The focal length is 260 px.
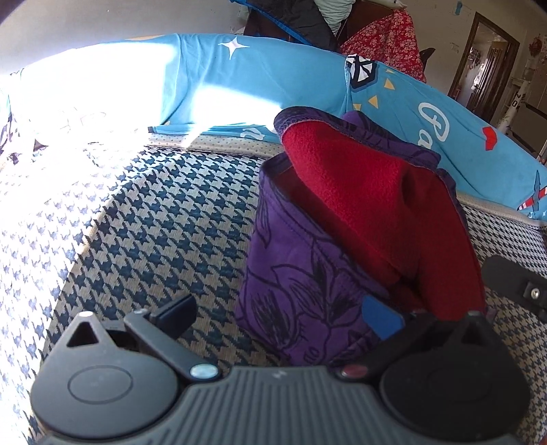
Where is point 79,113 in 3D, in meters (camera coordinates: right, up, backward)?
(-0.373, 0.230, -0.323)

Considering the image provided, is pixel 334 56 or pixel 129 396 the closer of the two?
pixel 129 396

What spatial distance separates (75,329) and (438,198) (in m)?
0.266

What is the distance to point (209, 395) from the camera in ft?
0.164

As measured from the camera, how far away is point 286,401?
1.95 inches

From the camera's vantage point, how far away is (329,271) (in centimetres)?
16.1

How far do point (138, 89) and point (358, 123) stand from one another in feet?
1.185

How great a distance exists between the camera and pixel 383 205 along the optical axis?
0.433ft

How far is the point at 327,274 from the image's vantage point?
16.1 cm

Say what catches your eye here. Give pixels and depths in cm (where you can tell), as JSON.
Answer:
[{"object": "doorway", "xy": [485, 62]}, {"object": "houndstooth mattress", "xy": [144, 219], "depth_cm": 25.5}, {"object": "blue printed blanket", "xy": [274, 79], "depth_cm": 33.7}]

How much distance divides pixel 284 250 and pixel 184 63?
0.345 meters

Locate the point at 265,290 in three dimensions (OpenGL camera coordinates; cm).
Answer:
(-1.0, -3.9, -18.5)

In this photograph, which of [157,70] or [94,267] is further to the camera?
[157,70]

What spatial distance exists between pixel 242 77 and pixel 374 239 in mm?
331

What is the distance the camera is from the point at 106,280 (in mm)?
200

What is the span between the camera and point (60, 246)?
0.202 m

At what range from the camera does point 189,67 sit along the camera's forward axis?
316 mm

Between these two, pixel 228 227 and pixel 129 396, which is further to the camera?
pixel 228 227
